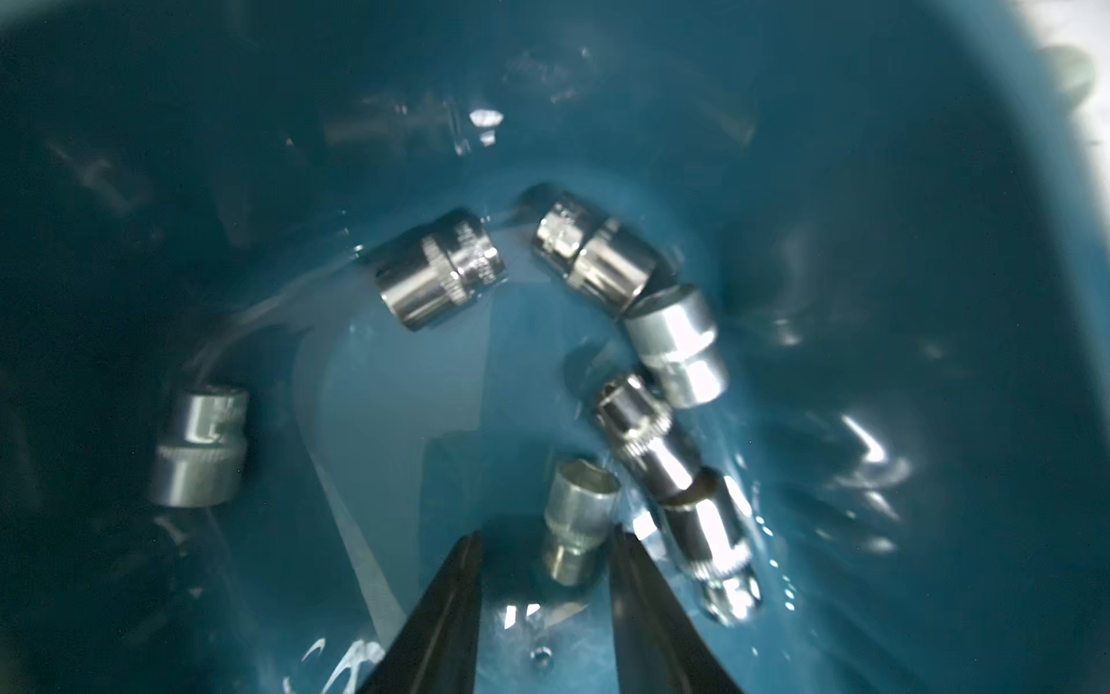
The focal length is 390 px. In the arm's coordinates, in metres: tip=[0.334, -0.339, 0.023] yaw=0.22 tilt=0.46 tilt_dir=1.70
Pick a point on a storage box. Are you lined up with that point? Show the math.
Storage box: pixel (900, 240)
Where the gripper would land: (547, 557)
Offset right in the picture ≈ 0.044 m
Offset up in the picture ≈ 0.062 m
Picture right, in the arm's axes = (cos(yaw), sin(yaw)) = (cos(0.22), sin(0.22)) = (0.976, 0.218)
Picture up, in the arm's axes = (-sin(yaw), cos(yaw)) = (-0.218, 0.976)
Move = offset right × picture right + offset up × picture up = 0.044 × (0.976, 0.218) + 0.062 × (-0.218, 0.976) = (0.029, 0.070) m
Target = tip + move = (0.334, -0.339) + (0.029, 0.070) = (0.363, -0.269) m
Distance to move = √(0.029² + 0.070²) = 0.076 m
Lined up (within 0.02 m)? 0.076 ≥ 0.02, so no
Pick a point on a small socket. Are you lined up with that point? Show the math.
Small socket: pixel (579, 517)
Where the gripper would land: (547, 557)
Offset right in the picture ≈ 0.007 m
Offset up in the picture ≈ 0.012 m
Picture right, in the arm's axes = (cos(yaw), sin(yaw)) = (cos(0.22), sin(0.22)) = (0.976, 0.218)
Picture up, in the arm's axes = (-sin(yaw), cos(yaw)) = (-0.218, 0.976)
Move = offset right × picture right + offset up × picture up = 0.007 × (0.976, 0.218) + 0.012 × (-0.218, 0.976) = (0.004, 0.013) m
Target = tip + move = (0.334, -0.339) + (0.004, 0.013) = (0.338, -0.326) m
Distance to move = √(0.004² + 0.013²) = 0.014 m
Lined up (within 0.02 m)? 0.014 < 0.02, so yes
